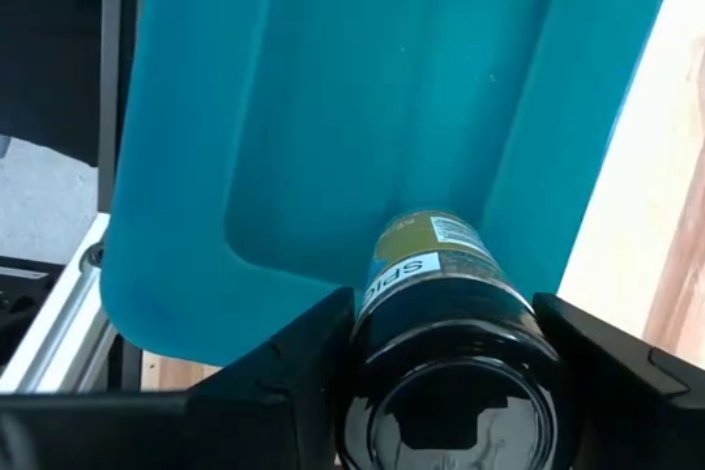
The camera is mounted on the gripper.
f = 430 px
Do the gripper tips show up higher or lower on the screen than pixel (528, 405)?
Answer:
The gripper tips are higher in the photo.
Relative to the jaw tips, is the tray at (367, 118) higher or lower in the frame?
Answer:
In the frame, the tray at (367, 118) appears higher than the jaw tips.
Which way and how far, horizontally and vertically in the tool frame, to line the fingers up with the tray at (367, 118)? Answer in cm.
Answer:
Aligning the claw with the tray at (367, 118) in the tool frame takes 2.7 cm left and 4.0 cm up.
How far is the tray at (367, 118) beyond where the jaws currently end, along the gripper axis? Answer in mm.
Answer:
The forward offset of the tray at (367, 118) from the gripper's fingertips along the approach axis is 85 mm.
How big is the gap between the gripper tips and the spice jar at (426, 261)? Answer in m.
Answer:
Distance from the claw tips to the spice jar at (426, 261) is estimated at 0.017 m.
